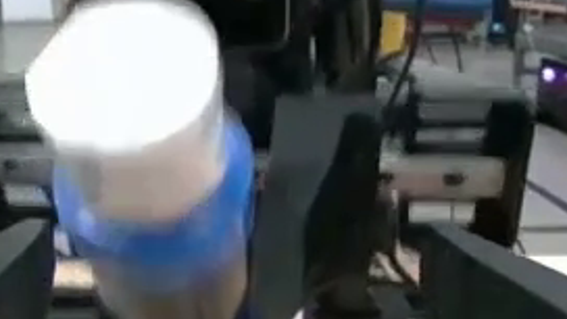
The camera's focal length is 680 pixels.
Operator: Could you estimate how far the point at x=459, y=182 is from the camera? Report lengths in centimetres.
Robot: 21.6 centimetres
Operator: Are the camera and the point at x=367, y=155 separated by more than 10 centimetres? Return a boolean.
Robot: true
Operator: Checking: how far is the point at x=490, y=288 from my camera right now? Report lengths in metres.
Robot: 0.092 metres
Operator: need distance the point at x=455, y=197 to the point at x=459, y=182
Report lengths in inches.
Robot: 0.2 inches
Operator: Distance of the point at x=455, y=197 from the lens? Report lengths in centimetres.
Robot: 21.7 centimetres
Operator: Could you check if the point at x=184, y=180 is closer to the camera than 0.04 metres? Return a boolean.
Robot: false
